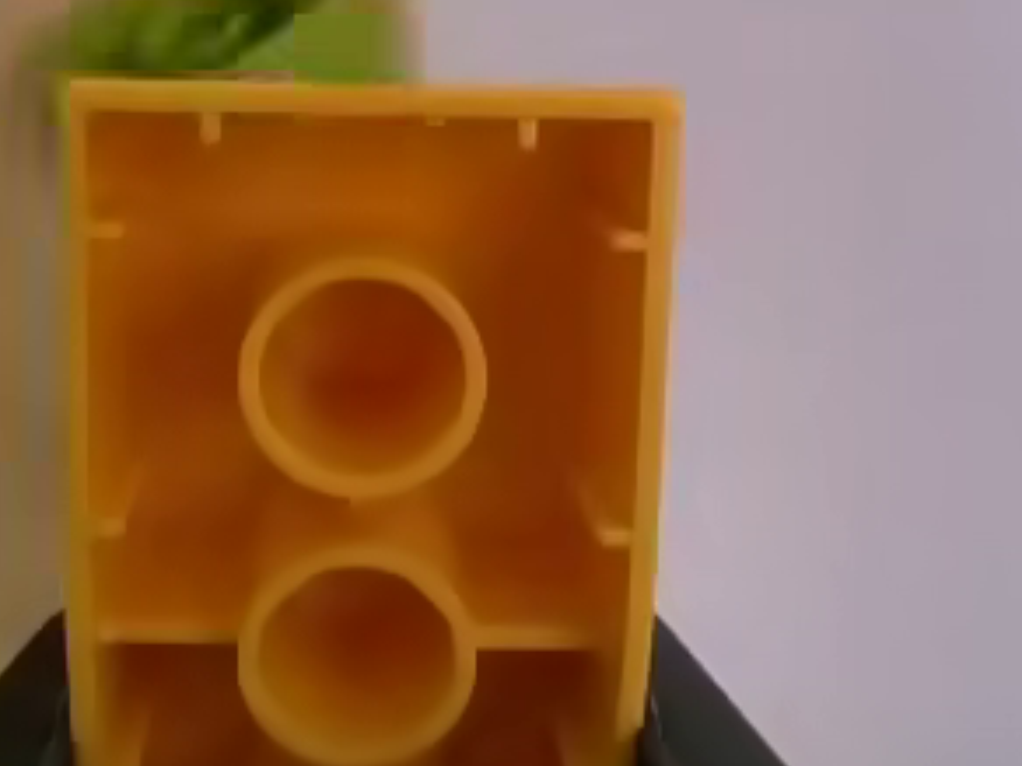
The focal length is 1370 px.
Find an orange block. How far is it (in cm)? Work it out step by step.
Location: (369, 313)
Edges: (71, 550), (652, 550)
Size in the image = 652 - 71 = 581 px
Actual size: about 3.3 cm
Depth = focal length * actual size / size in the image = 1370 * 3.3 / 581 = 7.8 cm
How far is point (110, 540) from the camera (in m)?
0.080
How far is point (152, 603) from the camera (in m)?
0.079
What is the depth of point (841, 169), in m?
0.199
